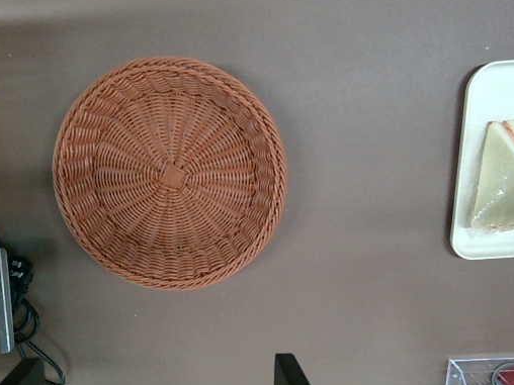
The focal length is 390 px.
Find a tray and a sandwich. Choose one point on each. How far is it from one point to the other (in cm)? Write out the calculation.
Tray: at (499, 244), depth ≈ 56.4 cm
Sandwich: at (502, 176), depth ≈ 51.2 cm
Difference in the image plane ≈ 9.8 cm
Depth difference = 56.4 - 51.2 = 5.2 cm
Total distance = sqrt(difference in the image plane^2 + depth difference^2) = sqrt(9.8^2 + 5.2^2) = 11.1 cm
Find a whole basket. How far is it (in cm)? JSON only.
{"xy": [170, 173], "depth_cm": 52.6}
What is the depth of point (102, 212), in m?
0.542
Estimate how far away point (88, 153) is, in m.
0.513
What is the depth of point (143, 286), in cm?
59.3
